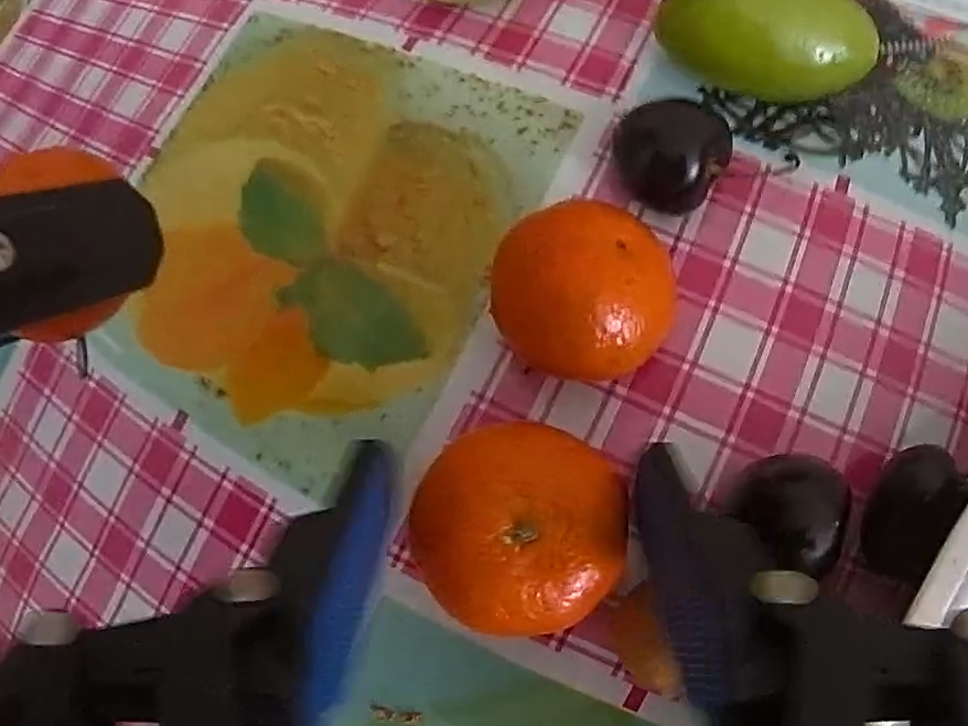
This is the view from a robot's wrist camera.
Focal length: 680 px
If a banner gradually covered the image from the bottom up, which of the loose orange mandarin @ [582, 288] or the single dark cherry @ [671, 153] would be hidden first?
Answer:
The loose orange mandarin
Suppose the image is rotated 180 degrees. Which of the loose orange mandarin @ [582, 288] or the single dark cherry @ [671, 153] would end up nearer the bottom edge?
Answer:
The single dark cherry
